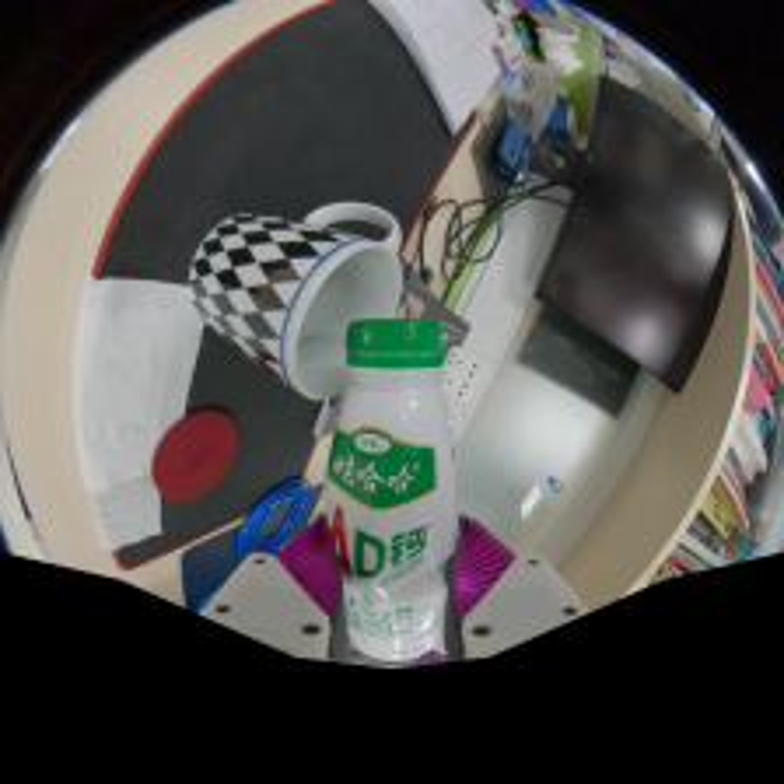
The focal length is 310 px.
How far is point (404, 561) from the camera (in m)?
0.098
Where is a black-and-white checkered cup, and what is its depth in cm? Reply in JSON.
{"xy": [285, 292], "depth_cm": 10.4}
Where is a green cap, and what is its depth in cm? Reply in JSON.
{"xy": [386, 344], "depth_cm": 9.9}
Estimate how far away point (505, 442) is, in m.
0.550
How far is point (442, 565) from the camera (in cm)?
10.4
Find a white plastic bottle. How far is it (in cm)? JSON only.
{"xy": [390, 474], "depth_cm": 9.7}
